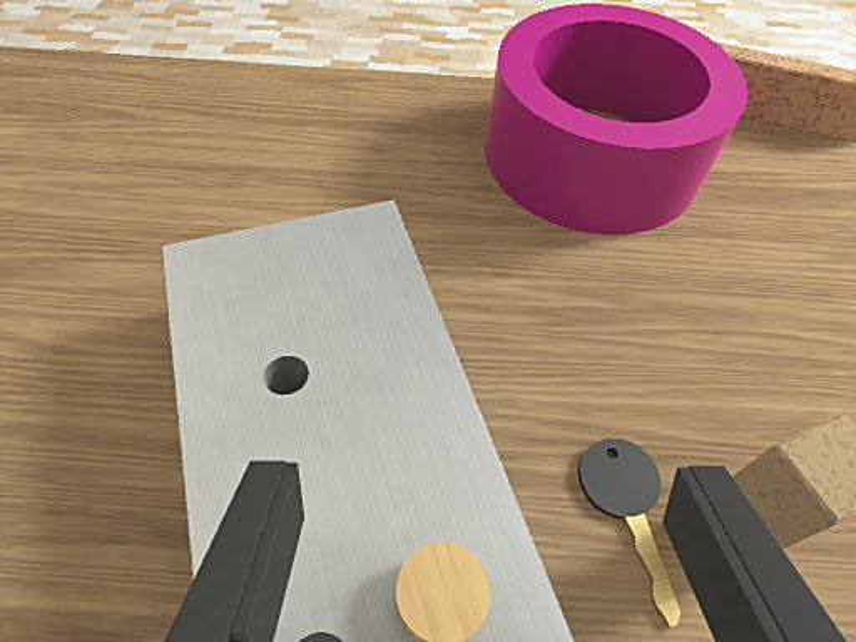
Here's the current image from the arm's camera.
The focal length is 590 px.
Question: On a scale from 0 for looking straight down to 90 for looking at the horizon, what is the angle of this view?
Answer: 35 deg

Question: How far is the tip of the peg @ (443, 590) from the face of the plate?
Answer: 0.3in

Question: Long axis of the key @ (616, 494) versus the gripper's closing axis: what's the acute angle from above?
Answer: 71 deg

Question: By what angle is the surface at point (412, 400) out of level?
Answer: 0 deg

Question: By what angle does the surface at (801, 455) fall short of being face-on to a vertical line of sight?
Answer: 1 deg

